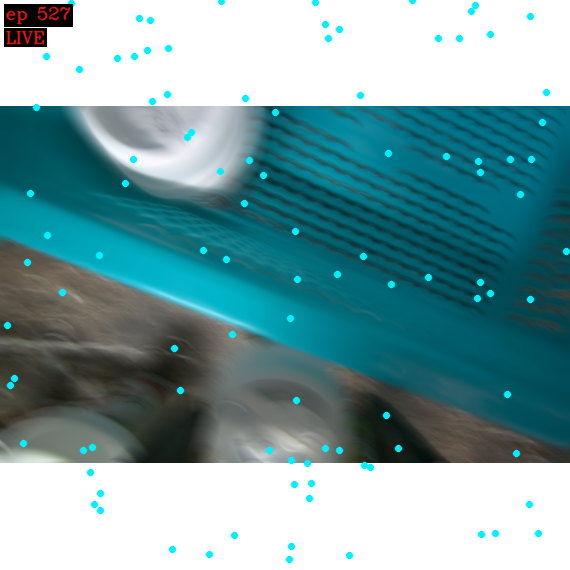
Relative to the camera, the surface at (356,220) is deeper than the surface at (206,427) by 7.0 cm.
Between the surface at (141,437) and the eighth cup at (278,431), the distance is 8.0 cm.
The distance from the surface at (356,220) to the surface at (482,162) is 11.0 cm.
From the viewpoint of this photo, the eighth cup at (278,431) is 9.4 cm away.
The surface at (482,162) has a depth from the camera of 16.0 cm.
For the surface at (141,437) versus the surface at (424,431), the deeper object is the surface at (424,431).
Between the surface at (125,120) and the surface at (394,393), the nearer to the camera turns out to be the surface at (125,120).
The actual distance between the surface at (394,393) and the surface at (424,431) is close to 4.6 cm.
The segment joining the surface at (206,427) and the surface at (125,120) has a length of 12.7 cm.
